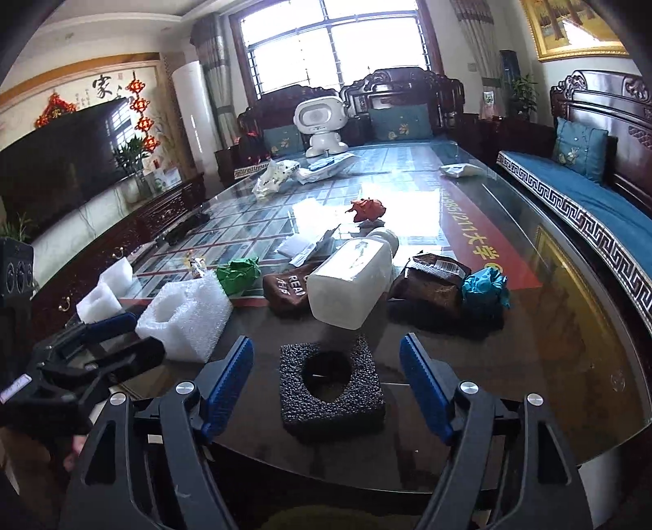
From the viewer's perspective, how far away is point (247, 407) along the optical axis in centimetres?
17.6

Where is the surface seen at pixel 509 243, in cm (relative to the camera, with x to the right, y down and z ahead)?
(25.8, -4.2, 27.7)

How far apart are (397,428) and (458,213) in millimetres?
359

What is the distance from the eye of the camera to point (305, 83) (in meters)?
1.970

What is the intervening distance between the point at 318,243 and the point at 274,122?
7.787 ft

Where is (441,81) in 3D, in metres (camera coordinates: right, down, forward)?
(0.995, -1.638, 1.481)

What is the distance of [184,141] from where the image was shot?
215.5 centimetres

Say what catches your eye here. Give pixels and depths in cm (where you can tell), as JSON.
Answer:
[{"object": "clear plastic bottle", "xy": [351, 281]}, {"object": "brown wrapper", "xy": [432, 281], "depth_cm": 21.5}]

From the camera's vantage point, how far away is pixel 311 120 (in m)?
1.032

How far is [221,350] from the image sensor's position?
232mm

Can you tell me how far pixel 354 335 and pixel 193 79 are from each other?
2.912 metres

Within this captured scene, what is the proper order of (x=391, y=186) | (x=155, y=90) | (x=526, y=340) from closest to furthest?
(x=526, y=340), (x=391, y=186), (x=155, y=90)

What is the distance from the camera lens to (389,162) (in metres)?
0.766

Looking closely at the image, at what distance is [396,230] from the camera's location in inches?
14.27

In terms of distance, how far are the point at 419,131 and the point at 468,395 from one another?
218.5 centimetres

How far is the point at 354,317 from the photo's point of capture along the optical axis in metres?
0.199

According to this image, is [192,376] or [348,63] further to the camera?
[348,63]

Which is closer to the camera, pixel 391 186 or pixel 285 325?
pixel 285 325
